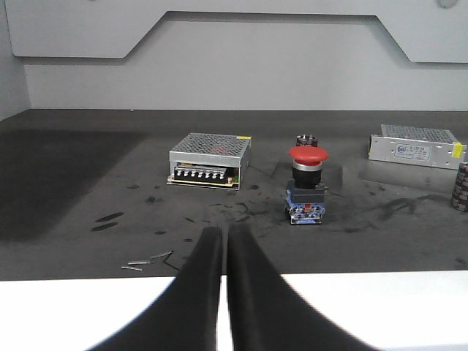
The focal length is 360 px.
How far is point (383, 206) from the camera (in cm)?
41.9
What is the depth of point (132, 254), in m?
0.318
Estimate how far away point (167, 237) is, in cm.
34.5
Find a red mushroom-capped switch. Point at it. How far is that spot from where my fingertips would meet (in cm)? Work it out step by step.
Where the fingertips would meet: pixel (226, 250), depth ≈ 12.0 cm
Red mushroom-capped switch: pixel (306, 155), depth ≈ 35.5 cm
Ahead = object depth - fingertip depth = 35.5 - 12.0 = 23.5 cm
Right of the fingertips ≈ 7.9 cm
Down from the fingertips ≈ -3.4 cm
Distance = sqrt(ahead^2 + right^2 + down^2) = sqrt(23.5^2 + 7.9^2 + (-3.4)^2) = 25.0 cm
